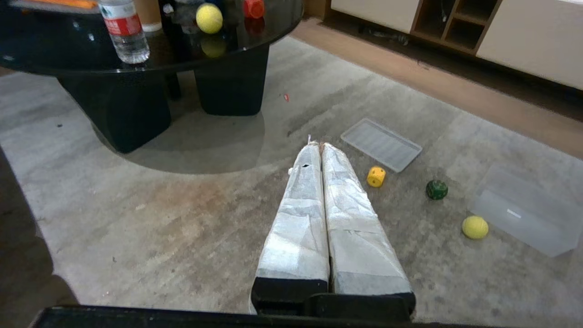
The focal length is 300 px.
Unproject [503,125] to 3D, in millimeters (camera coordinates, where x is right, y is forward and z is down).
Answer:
(926, 1283, -182)

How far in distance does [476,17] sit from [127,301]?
5.936 feet

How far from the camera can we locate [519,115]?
134.7cm

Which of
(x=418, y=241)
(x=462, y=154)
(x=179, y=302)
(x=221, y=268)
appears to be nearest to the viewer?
(x=179, y=302)

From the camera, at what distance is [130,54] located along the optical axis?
615mm

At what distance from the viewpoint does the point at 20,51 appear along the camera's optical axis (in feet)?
2.123

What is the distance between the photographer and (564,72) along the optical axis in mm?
1302

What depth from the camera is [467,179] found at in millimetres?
1027

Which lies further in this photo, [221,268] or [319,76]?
[319,76]

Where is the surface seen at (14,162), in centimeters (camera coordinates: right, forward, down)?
(-96.4, 101.8, -1.4)

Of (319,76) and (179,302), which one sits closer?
(179,302)

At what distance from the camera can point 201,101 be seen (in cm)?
119.6

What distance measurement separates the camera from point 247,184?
97.4cm

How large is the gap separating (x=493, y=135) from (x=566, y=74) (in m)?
0.483

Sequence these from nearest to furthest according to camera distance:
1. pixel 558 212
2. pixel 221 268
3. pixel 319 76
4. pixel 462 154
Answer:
pixel 221 268 < pixel 558 212 < pixel 462 154 < pixel 319 76

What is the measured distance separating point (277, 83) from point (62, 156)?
0.918 m

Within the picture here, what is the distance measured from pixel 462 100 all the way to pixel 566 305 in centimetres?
96.4

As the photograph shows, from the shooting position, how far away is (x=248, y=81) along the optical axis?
1.095m

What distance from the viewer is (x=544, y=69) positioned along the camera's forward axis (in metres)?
1.344

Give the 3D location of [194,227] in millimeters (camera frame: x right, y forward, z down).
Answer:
(-282, 855, 174)

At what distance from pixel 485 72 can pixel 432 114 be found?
631mm

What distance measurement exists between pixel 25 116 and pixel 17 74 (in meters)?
0.406

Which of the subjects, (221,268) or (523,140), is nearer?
(221,268)
